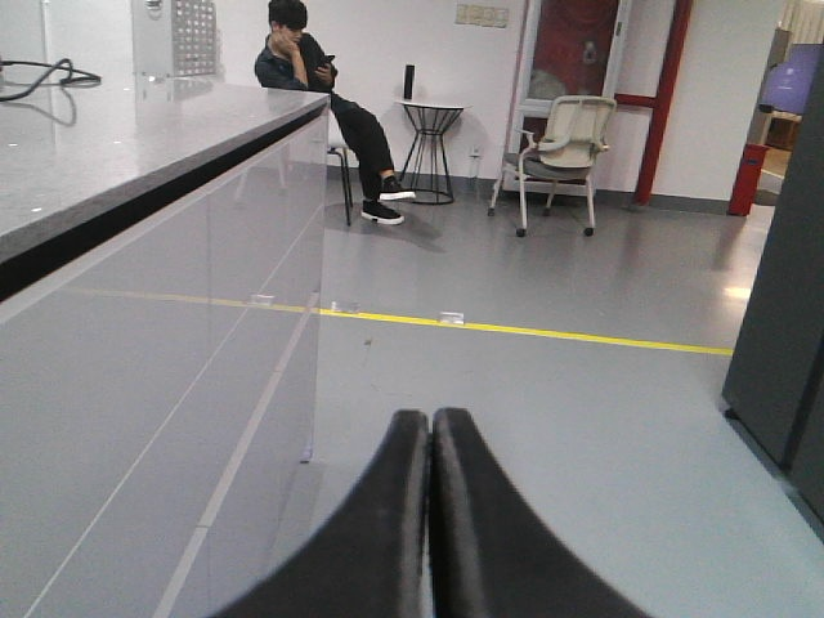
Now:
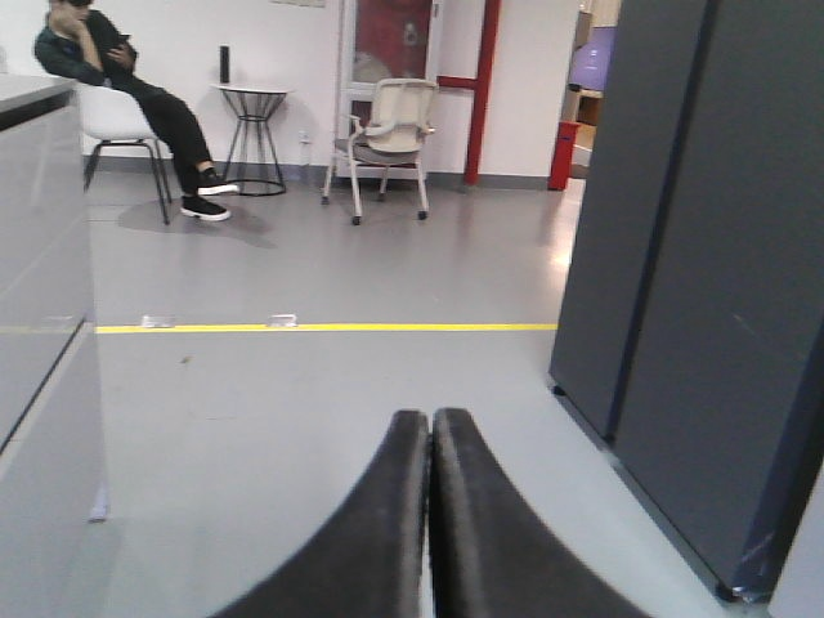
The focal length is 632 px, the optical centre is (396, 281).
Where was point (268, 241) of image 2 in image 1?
[437, 246]
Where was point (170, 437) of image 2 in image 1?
[358, 405]
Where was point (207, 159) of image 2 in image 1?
[390, 167]
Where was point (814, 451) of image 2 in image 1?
out of view
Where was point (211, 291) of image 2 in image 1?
[388, 287]
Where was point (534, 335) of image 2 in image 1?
[707, 358]
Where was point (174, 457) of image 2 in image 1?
[362, 423]
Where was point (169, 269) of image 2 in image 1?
[352, 265]
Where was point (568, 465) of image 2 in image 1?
[736, 486]
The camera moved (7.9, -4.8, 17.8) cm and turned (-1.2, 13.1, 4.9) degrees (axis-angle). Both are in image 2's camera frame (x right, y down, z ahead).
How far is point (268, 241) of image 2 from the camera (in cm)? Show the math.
Match in image 1: (437, 246)
Lens distortion: small
With the camera's turn undone = (437, 246) rotated by (1.2, -13.1, -4.9) degrees = (288, 235)
Disparity in x = 288 − 268 = 20 px
Pixels from centre = 288 − 396 = -108 px
Depth = (focal length × move right − pixels from centre × move ahead) ÷ disparity = (632 × 7.9 − (-108) × 17.8) ÷ 20 = (4992.8 − (-1922.4)) ÷ 20 = 6915.2 ÷ 20 = 345.8 cm
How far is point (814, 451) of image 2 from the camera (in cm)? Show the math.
Match in image 1: out of view, so can't triangulate
Depth ≈ 115.8 cm
